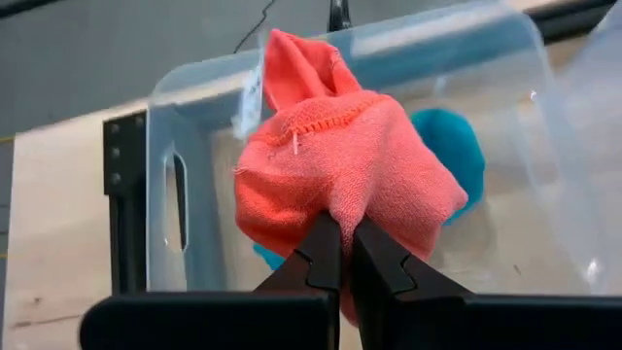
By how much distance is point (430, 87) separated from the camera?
0.727 ft

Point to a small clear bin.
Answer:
(190, 209)

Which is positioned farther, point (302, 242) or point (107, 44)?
point (107, 44)

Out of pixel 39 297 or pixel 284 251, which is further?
pixel 39 297

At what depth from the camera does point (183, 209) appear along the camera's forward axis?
191 millimetres

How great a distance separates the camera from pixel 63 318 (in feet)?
0.763

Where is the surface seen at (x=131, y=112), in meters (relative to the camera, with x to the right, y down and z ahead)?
(-0.152, -0.055, 0.262)

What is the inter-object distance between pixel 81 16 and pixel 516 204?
1.871m

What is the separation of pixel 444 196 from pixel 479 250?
11.9cm

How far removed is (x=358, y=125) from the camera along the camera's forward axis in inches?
4.17

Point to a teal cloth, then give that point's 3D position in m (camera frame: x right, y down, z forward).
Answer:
(457,146), at (0.091, -0.020, 0.197)

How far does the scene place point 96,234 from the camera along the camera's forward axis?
0.821ft

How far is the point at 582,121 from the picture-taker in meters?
0.209

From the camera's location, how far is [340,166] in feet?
0.326

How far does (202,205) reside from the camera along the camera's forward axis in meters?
0.219

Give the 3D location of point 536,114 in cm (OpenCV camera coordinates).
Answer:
(15.4, -4.4, 21.4)

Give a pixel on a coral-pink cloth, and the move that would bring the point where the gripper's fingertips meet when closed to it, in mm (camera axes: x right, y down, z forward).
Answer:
(350,160), offset (2, -24, -9)

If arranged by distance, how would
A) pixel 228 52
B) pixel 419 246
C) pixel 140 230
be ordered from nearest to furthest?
pixel 419 246 < pixel 140 230 < pixel 228 52

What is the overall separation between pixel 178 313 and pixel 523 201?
228 mm

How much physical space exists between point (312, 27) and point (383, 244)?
1283mm
